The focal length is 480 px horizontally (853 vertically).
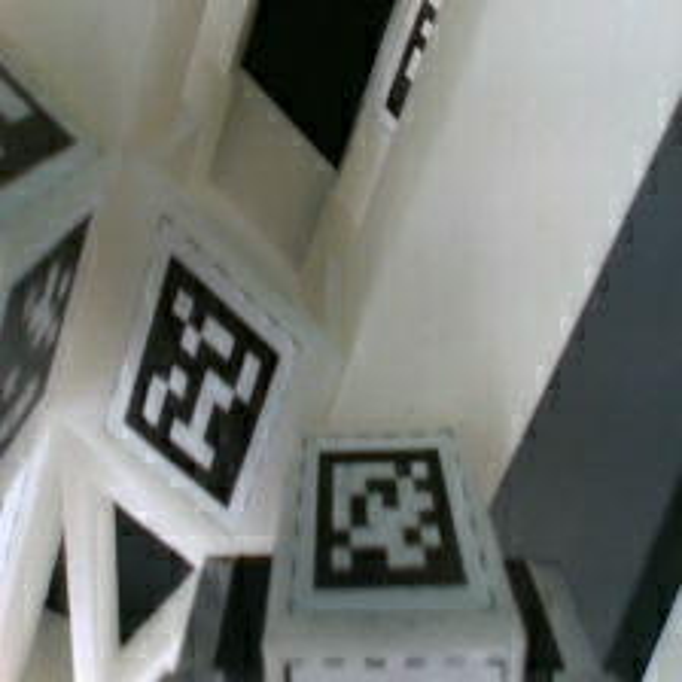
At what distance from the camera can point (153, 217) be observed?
0.248 feet

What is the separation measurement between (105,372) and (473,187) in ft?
0.20

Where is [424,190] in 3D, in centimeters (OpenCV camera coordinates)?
(1.2, -1.3, 7.4)

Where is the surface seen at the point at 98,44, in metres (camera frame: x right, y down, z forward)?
(-0.037, -0.024, 0.071)

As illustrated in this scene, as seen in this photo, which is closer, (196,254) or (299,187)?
(196,254)

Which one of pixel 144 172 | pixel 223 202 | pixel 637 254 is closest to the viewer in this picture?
pixel 144 172

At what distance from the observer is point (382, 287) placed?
0.08m

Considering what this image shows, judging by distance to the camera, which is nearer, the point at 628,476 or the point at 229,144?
the point at 229,144

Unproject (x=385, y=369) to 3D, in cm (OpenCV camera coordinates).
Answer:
(0.7, 0.3, 8.0)

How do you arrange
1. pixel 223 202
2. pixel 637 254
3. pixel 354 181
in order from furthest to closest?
pixel 637 254 > pixel 223 202 > pixel 354 181

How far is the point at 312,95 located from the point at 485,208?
0.11m

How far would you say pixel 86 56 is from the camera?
0.07 meters

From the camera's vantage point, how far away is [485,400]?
8.1 centimetres

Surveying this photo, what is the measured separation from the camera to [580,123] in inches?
2.83

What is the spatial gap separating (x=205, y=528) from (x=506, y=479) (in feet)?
0.49

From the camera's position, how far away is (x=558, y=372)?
19.5 cm

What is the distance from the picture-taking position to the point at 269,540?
8.7 cm

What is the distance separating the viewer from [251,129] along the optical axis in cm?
16.1

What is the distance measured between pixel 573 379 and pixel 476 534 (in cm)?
15.1

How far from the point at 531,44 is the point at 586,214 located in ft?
0.06

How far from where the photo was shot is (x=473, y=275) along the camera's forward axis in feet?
0.25

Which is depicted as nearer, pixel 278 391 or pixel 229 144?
pixel 278 391

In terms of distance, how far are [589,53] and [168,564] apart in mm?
187
